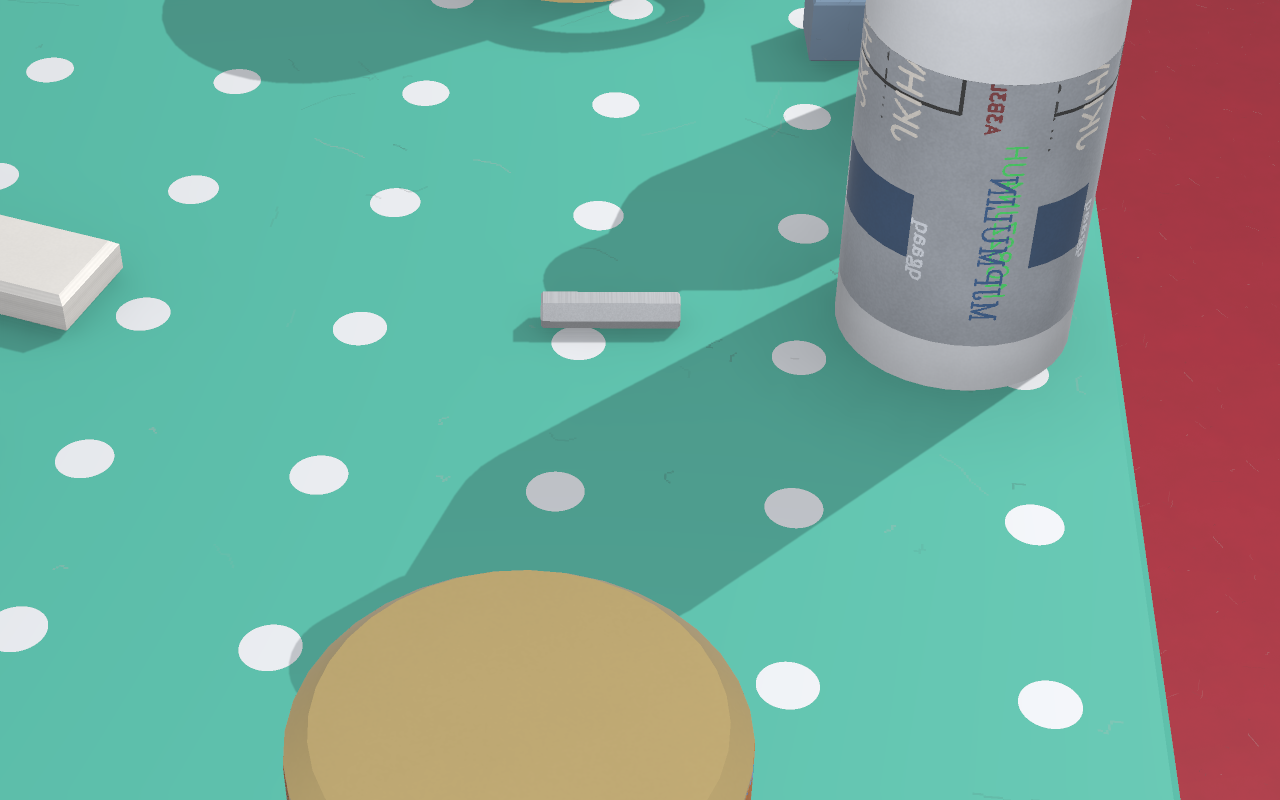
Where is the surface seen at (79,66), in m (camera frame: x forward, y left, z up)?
(0.693, 0.176, 0.105)

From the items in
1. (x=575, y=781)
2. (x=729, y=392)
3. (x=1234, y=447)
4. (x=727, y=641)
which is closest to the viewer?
(x=575, y=781)

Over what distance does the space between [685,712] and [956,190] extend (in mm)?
231

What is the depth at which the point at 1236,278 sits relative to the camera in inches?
85.05

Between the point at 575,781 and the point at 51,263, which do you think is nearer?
the point at 575,781

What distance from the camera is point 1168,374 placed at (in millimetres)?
2044

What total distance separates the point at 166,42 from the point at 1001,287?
295 millimetres

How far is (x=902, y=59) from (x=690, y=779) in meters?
0.245

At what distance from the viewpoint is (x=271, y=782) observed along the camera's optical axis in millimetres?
476

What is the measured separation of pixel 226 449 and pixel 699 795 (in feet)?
0.834

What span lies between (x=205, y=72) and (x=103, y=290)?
0.113 meters

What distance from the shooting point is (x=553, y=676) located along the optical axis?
13.88 inches

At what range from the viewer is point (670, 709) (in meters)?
0.348

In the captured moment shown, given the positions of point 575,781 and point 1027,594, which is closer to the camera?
point 575,781

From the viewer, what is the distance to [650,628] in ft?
1.185

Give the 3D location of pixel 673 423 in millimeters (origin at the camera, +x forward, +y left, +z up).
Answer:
(569, -9, -6)

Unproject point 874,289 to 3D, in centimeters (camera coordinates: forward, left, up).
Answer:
(57.6, -6.1, 2.9)

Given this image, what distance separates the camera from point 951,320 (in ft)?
1.863

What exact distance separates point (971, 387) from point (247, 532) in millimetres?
191

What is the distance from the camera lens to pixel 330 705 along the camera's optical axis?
34.7 cm

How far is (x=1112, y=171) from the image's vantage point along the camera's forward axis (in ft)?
7.537

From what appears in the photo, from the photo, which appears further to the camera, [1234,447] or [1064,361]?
[1234,447]

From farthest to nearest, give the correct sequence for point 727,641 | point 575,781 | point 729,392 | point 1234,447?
point 1234,447
point 729,392
point 727,641
point 575,781
